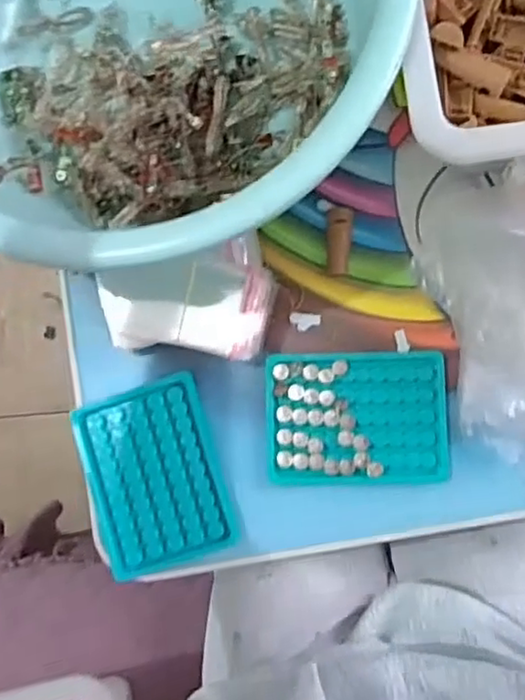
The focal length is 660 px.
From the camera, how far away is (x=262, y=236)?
0.502 metres

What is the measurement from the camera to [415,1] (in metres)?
0.369

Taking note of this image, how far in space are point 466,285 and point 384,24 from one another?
0.170m

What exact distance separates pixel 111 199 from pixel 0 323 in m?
0.692

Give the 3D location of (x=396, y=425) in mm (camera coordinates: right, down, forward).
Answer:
(99, 55, 469)

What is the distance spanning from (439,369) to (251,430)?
5.72 inches

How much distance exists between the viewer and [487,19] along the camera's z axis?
42.6cm

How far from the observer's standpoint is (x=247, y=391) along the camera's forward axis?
49.0 cm

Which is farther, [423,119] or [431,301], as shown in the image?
[431,301]

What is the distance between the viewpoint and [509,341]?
42.4 cm

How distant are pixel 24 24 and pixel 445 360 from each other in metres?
0.414

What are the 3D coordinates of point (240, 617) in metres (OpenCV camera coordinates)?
(-0.015, 0.201, 0.498)

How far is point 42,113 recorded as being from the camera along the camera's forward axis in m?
0.515

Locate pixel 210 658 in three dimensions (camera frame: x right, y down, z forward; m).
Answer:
(-0.038, 0.242, 0.521)

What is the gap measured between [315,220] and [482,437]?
0.204 meters

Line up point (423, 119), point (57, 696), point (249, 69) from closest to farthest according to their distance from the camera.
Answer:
point (423, 119) → point (57, 696) → point (249, 69)

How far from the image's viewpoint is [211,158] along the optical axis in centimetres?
48.3

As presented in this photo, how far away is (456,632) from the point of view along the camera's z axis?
43.4 cm

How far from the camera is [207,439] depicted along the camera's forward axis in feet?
1.617

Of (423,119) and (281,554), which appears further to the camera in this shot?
(281,554)

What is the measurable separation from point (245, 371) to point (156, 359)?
7.0 centimetres

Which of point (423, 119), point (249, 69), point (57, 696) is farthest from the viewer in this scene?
point (249, 69)
